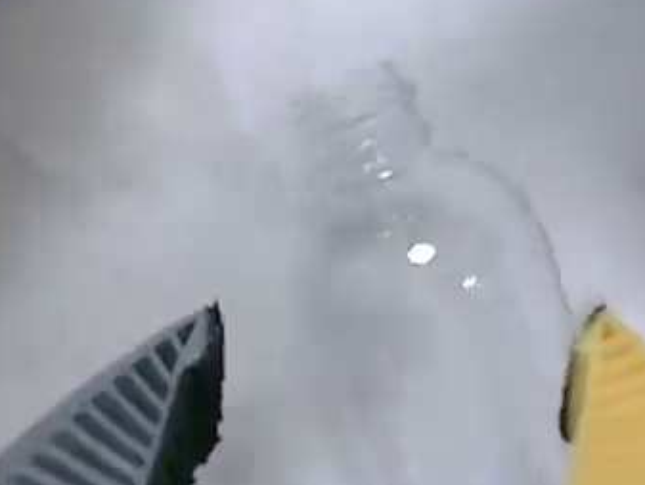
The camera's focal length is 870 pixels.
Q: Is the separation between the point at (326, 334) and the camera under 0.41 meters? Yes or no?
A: Yes
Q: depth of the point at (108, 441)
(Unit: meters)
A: 0.103 meters
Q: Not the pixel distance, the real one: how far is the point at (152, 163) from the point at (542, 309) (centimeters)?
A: 7.8 centimeters
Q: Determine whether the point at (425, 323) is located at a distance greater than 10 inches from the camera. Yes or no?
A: No
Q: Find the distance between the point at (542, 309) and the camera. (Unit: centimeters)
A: 16.8 centimeters
